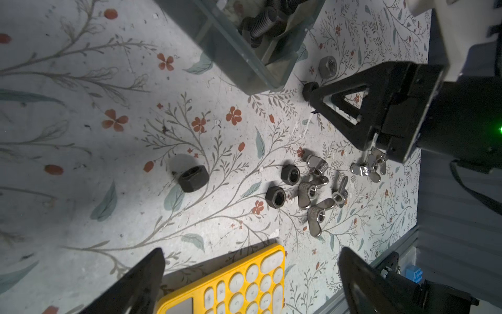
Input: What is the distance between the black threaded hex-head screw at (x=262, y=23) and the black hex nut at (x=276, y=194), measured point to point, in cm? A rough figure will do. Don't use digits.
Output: sixteen centimetres
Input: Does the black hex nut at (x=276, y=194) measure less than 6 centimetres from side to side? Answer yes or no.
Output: yes
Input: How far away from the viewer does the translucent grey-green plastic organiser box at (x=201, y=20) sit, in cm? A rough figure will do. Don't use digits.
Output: twelve centimetres
